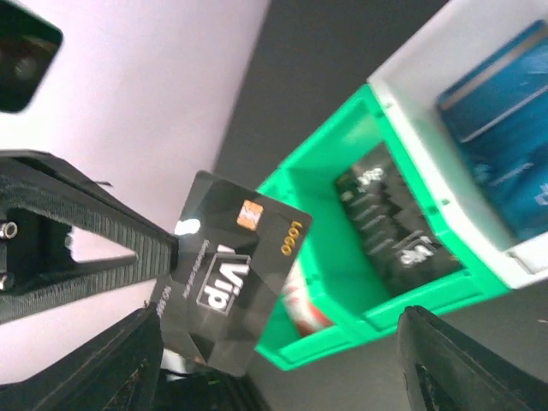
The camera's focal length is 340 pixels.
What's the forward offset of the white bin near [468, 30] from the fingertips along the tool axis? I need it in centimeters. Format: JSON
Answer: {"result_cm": 21}
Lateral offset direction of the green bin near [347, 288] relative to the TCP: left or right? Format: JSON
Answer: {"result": "right"}
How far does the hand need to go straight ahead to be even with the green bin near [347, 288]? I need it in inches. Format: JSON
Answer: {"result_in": 6}
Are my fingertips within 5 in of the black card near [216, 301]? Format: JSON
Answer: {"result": true}
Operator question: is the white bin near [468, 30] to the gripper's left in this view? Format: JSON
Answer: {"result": false}
